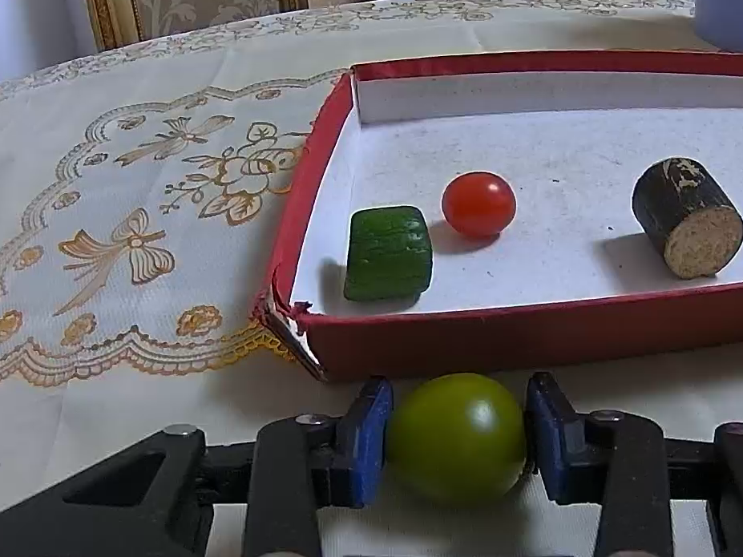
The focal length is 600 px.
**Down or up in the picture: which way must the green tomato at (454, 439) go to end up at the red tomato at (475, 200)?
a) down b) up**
b) up

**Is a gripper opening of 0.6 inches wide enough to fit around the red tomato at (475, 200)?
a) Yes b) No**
b) No

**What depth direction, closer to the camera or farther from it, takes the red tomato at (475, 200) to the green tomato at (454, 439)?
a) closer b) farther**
a) closer

